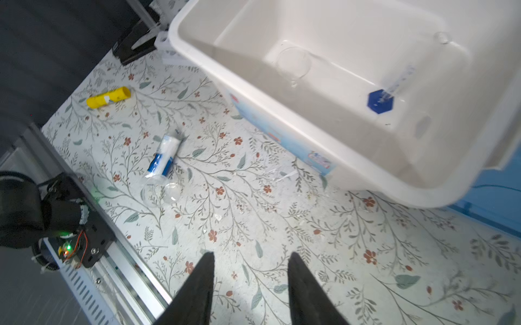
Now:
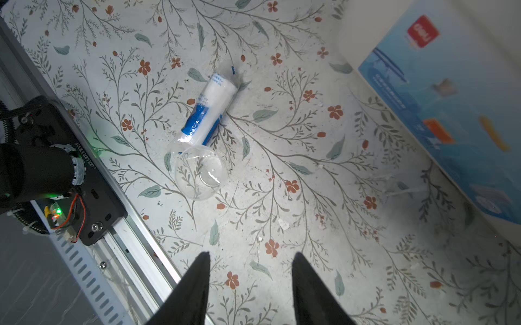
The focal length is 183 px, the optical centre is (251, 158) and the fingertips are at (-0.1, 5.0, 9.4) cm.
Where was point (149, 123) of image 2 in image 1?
[130, 173]
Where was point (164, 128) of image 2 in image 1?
[140, 174]
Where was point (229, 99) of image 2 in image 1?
[175, 147]
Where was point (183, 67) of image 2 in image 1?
[150, 136]
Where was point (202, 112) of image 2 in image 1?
[158, 157]
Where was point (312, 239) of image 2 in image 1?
[237, 222]
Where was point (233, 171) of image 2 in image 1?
[183, 190]
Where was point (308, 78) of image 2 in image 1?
[221, 126]
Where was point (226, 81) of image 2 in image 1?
[171, 137]
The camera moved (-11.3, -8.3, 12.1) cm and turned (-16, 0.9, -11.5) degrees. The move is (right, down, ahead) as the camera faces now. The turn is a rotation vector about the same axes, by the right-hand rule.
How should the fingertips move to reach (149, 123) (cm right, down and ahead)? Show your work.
Match in image 1: (130, 173)
Lens distortion: small, but non-square pixels can throw off triangulation
Depth by eye ≈ 24.7 cm
Right of the camera ≈ -13.7 cm
Down from the camera ≈ -4.4 cm
Offset = (right, down, depth) - fingertips = (-13.7, -4.4, 24.7) - (-0.1, 5.0, 9.4) = (-13.6, -9.4, 15.3) cm
Is that point where the fingertips would close? no
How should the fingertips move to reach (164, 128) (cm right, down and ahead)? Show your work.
Match in image 1: (140, 174)
Lens distortion: small, but non-square pixels can throw off triangulation
Depth by eye ≈ 24.4 cm
Right of the camera ≈ -11.6 cm
Down from the camera ≈ -3.7 cm
Offset = (right, down, depth) - fingertips = (-11.6, -3.7, 24.4) - (-0.1, 5.0, 9.4) = (-11.5, -8.7, 15.0) cm
Is that point where the fingertips would close? no
